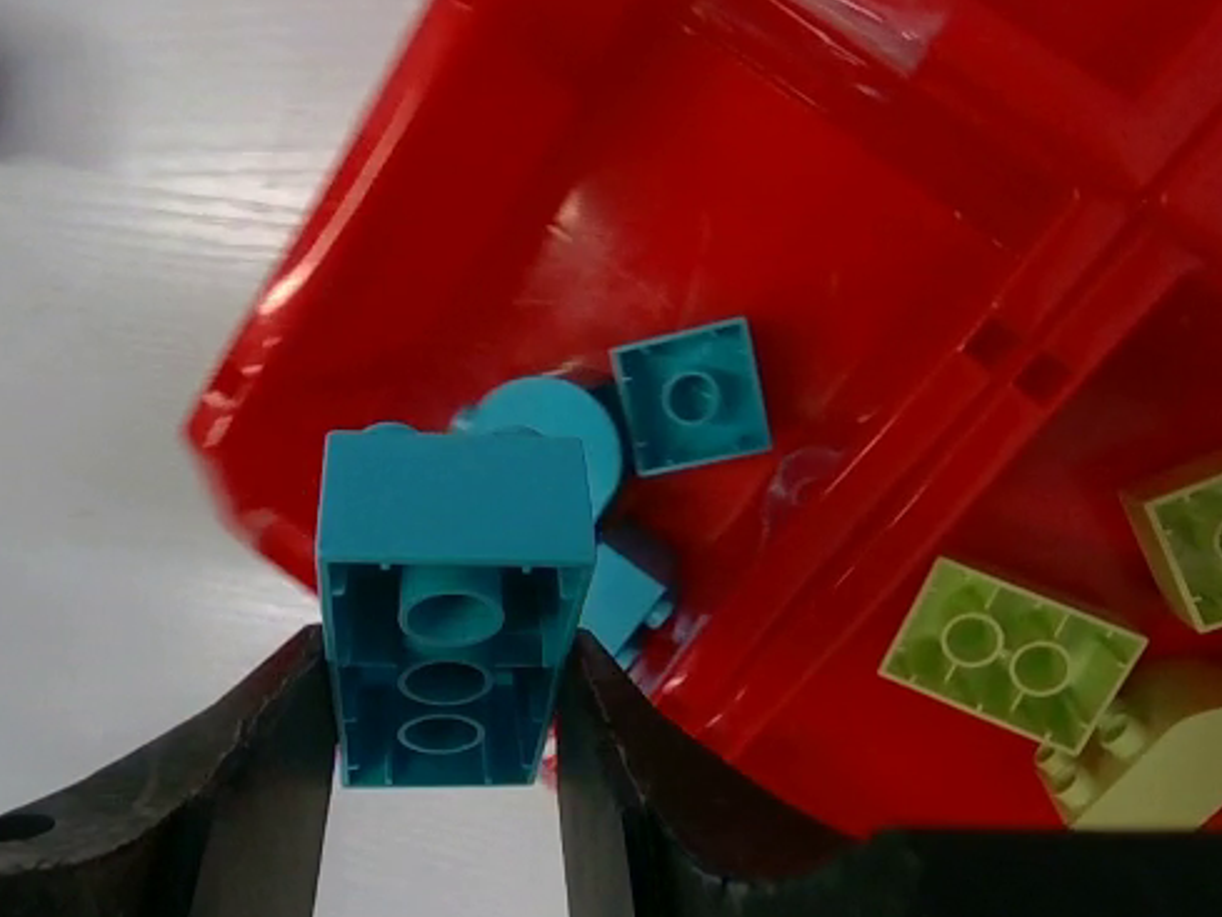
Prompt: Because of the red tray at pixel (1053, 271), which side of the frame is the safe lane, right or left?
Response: Left

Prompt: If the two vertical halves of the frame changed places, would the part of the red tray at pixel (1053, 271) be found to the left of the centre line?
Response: Yes

